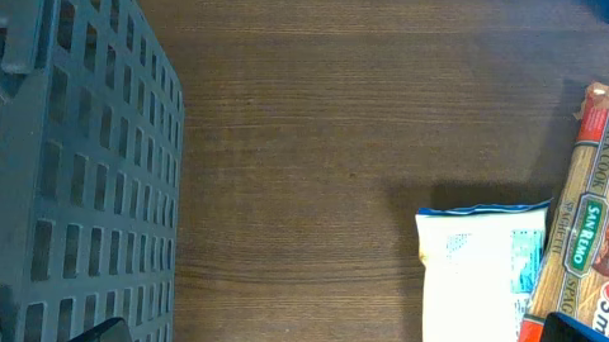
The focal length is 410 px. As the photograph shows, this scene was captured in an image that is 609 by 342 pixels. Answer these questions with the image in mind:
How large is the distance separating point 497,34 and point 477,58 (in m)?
0.038

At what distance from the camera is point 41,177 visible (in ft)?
0.651

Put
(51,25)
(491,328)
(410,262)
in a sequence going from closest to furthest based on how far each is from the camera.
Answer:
(51,25)
(491,328)
(410,262)

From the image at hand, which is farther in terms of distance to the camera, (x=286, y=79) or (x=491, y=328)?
(x=286, y=79)

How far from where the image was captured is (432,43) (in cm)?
45.3

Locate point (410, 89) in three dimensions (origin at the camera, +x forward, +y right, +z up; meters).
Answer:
(0.444, 0.115, 0.089)

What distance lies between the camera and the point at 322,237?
0.417 meters

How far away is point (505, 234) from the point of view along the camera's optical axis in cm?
36.7

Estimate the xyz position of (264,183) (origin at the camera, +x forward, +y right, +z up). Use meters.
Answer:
(0.436, -0.041, -0.013)

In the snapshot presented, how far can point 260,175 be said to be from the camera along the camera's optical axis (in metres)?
0.438

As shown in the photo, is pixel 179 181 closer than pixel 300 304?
No

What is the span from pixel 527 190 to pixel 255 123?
294 millimetres

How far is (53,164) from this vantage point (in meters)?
0.206

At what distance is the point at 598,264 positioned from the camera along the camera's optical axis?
0.342 m

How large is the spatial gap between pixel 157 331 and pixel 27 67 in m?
0.256

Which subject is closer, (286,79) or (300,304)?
(300,304)

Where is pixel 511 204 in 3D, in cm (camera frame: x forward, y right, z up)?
(40.5, 21.4, -3.4)

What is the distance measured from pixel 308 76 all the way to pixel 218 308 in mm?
261

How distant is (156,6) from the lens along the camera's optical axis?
0.494 meters

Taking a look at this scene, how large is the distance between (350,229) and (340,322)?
92mm

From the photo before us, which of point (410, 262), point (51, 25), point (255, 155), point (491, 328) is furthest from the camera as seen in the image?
point (255, 155)

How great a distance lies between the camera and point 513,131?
42.3 cm

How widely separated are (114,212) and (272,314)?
19.5 centimetres
